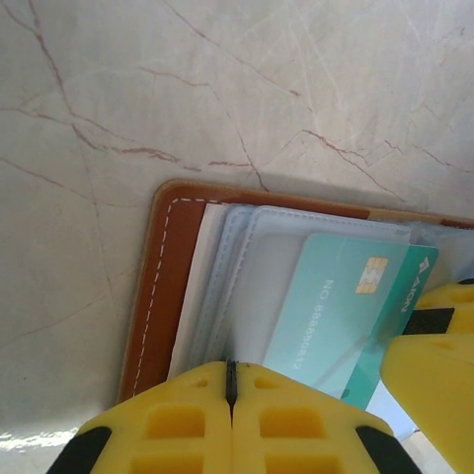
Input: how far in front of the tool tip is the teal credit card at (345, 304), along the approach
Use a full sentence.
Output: Measured along the approach axis, the fingertips are short of the teal credit card at (345, 304) by 1.8 cm.
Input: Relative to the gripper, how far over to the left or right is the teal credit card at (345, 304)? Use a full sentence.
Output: Taken left-right from the claw, the teal credit card at (345, 304) is located 3.0 cm to the right.
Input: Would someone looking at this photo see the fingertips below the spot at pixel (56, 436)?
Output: No.
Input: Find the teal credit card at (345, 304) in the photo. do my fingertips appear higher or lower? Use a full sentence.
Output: The fingertips are lower in the photo.
